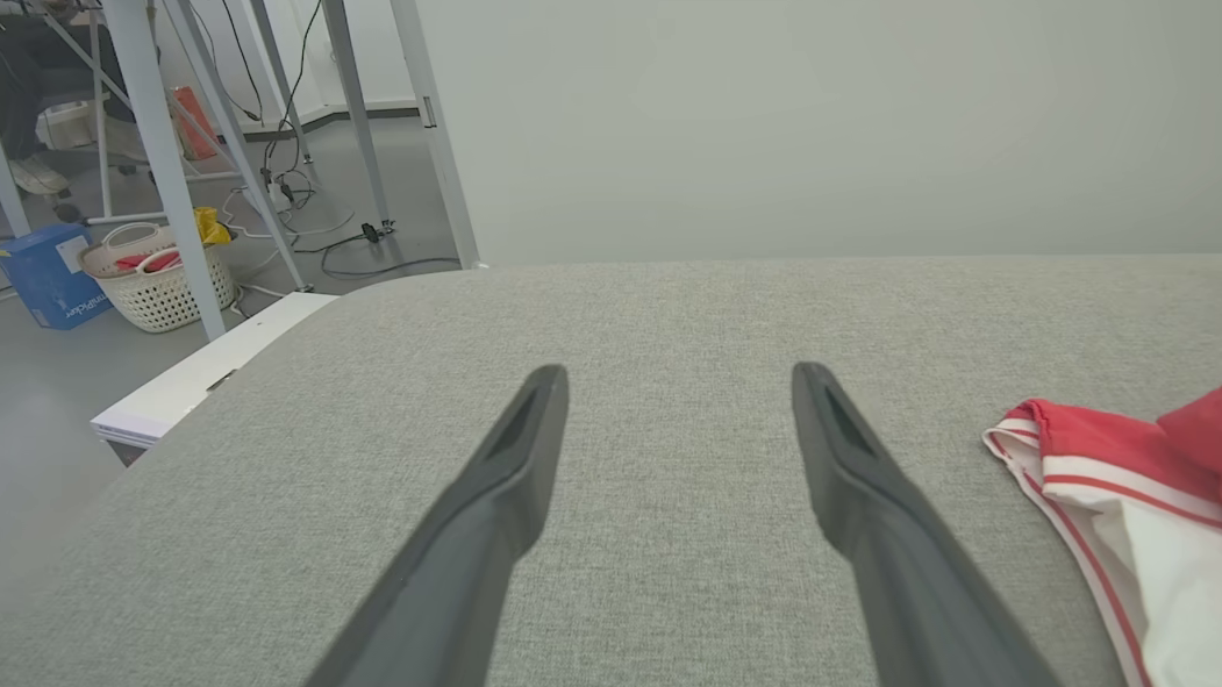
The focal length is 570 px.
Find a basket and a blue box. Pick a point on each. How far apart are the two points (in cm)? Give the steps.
Basket: at (152, 300), depth ≈ 119.0 cm
Blue box: at (65, 300), depth ≈ 126.9 cm
Difference in the image plane ≈ 29.9 cm
Depth difference = 126.9 - 119.0 = 7.9 cm
Distance = √(difference in the image plane² + depth difference²) = √(29.9² + 7.9²) = 30.9 cm
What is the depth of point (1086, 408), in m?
0.276
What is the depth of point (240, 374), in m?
0.403
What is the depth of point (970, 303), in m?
0.371
